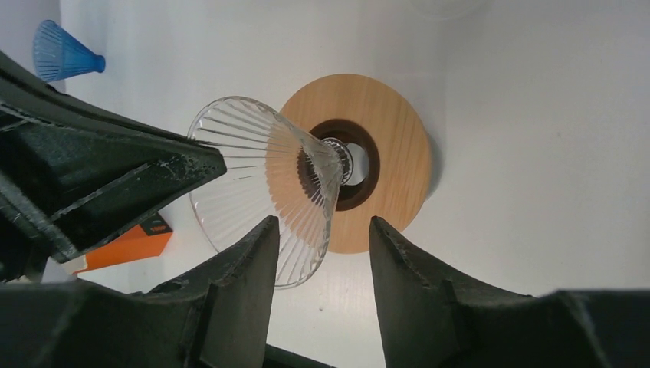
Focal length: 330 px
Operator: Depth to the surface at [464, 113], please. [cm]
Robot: ~31.0 cm.
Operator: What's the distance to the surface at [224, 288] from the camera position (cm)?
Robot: ~7.2 cm.
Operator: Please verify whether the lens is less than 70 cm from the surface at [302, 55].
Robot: Yep.
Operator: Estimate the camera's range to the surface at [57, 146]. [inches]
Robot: ~5.4 in.
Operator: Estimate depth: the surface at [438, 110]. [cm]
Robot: ~32.1 cm.
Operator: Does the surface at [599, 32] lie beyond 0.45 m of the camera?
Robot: Nope.
